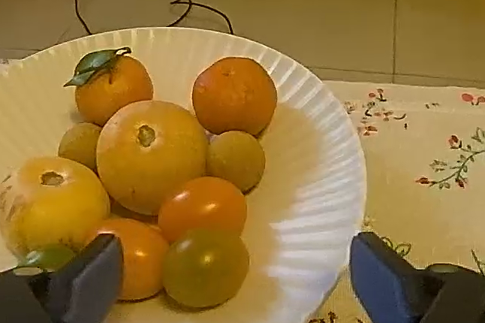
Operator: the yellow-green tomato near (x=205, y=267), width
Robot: roughly 0.030 meters
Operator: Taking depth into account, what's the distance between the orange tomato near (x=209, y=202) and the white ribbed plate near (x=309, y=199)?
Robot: roughly 0.040 meters
